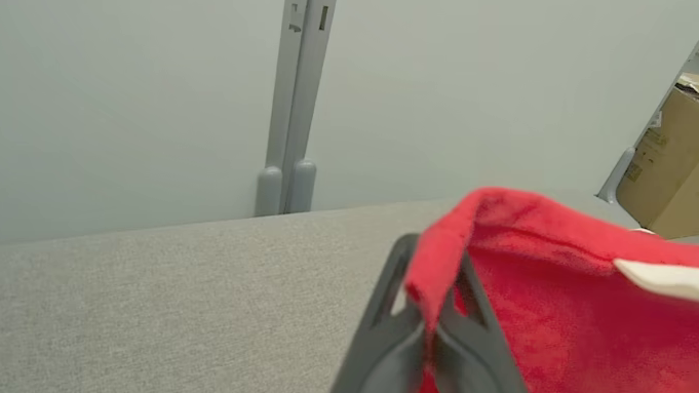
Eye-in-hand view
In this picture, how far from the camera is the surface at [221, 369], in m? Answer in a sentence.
Relative to the camera, the surface at [221, 369] sits at a depth of 0.358 m.
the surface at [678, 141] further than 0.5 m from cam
Yep
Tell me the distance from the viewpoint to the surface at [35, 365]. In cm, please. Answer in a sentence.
The camera is separated from the surface at [35, 365] by 33.6 cm.
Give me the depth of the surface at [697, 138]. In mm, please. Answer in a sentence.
Seen from the camera, the surface at [697, 138] lies at a depth of 1126 mm.
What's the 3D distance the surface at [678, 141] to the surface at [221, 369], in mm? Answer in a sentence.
The estimated distance from the surface at [221, 369] to the surface at [678, 141] is 1246 mm.
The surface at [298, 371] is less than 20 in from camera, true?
Yep
